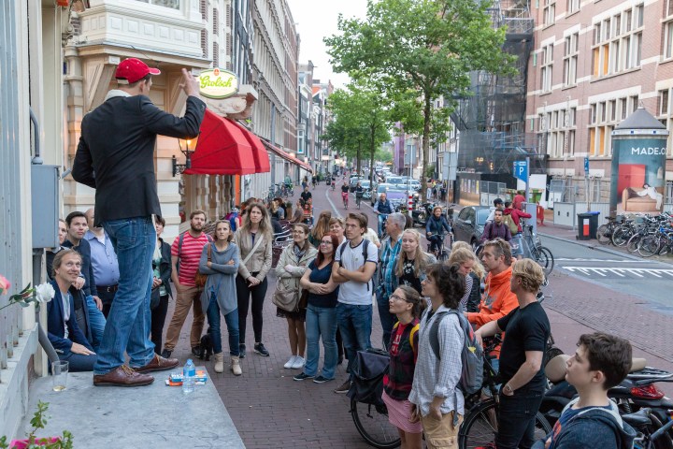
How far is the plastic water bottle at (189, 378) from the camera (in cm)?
414.1
